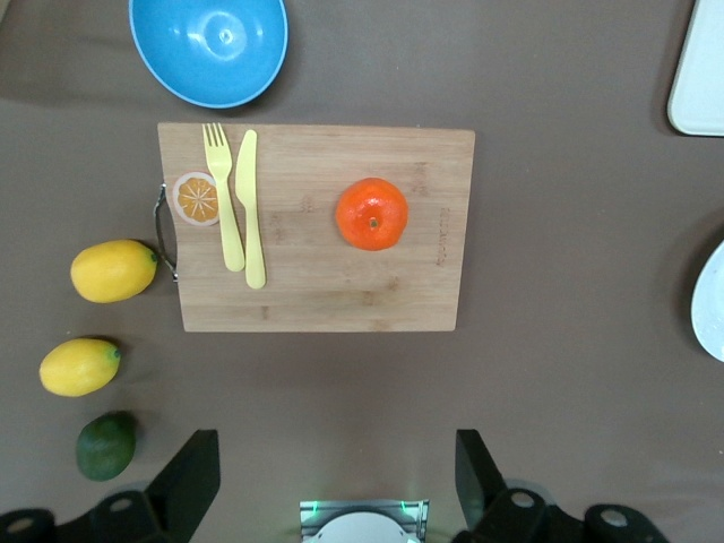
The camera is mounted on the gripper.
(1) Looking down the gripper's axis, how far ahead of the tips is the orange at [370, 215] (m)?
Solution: About 0.279 m.
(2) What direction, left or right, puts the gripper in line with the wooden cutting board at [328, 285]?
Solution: Left.
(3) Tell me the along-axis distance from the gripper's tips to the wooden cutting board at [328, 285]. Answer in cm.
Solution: About 35.4 cm.
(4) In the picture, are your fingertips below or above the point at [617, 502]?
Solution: Above.
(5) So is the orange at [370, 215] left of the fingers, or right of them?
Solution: Right.
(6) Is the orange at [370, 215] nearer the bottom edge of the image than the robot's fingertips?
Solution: No.
